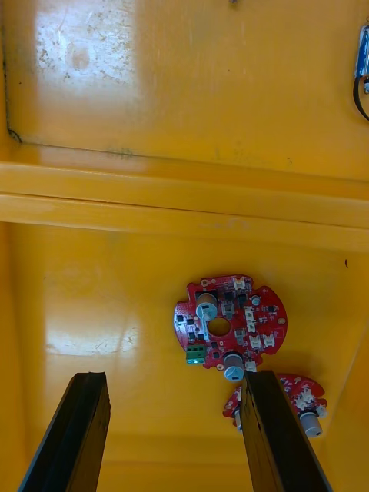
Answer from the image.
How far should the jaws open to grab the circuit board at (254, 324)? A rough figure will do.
Maybe 9 centimetres.
